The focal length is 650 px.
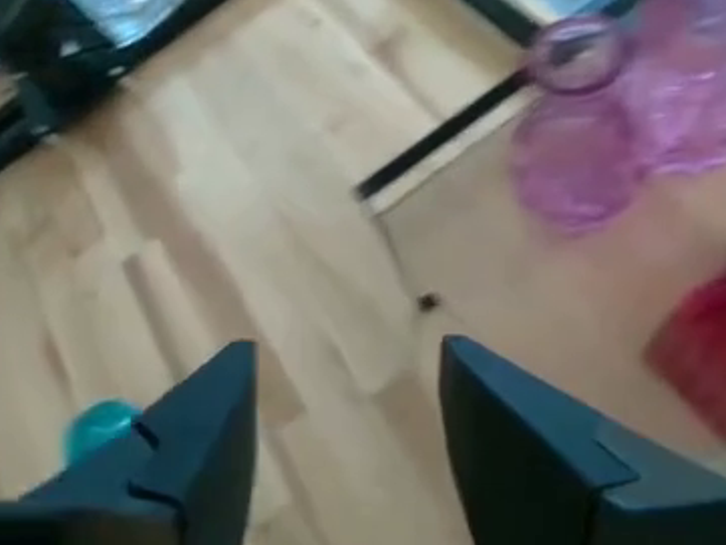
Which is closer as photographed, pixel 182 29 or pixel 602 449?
pixel 602 449

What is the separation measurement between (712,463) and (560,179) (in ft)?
0.435

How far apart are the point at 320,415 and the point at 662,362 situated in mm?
264

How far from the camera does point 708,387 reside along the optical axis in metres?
0.266

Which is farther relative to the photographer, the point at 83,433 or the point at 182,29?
the point at 182,29

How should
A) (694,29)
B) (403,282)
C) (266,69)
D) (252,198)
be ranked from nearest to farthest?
1. (694,29)
2. (403,282)
3. (252,198)
4. (266,69)

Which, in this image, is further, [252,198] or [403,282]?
[252,198]

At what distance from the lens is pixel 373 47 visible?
0.623m

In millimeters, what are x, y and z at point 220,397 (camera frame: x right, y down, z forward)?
(-18, 15, 80)

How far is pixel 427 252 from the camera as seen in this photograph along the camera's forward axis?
1.176 ft

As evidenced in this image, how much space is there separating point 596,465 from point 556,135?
0.796 feet

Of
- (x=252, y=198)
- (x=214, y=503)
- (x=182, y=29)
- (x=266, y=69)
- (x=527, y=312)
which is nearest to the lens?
(x=214, y=503)

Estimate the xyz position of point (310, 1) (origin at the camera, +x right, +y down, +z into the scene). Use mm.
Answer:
(-56, -286, 675)

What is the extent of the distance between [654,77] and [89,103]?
604 mm

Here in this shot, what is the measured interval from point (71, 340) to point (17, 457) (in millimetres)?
111

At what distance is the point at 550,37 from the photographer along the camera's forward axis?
257 millimetres

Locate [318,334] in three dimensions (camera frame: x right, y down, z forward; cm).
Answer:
(-3.6, 4.9, 51.9)

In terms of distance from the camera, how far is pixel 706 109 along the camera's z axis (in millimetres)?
303

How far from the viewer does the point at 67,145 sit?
2.273 ft

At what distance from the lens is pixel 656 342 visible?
0.297 meters

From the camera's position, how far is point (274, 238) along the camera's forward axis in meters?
0.566

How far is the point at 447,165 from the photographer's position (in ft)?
1.225

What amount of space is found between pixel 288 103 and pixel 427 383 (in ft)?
1.004
